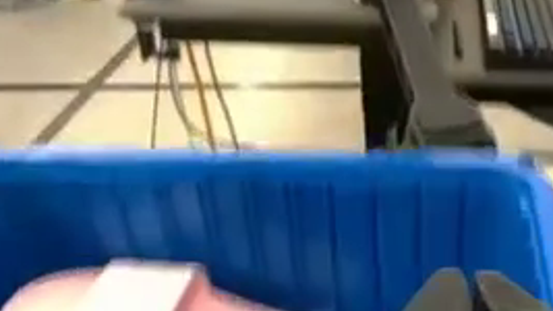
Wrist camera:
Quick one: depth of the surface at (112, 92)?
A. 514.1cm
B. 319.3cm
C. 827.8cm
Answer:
B
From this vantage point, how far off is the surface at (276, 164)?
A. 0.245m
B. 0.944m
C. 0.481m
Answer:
C
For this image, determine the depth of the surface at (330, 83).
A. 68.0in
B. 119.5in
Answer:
B
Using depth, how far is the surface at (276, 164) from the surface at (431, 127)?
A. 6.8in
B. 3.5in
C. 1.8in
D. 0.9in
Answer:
A
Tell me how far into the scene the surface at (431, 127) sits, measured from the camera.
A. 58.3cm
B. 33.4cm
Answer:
A
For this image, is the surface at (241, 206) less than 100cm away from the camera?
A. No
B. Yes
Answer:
B
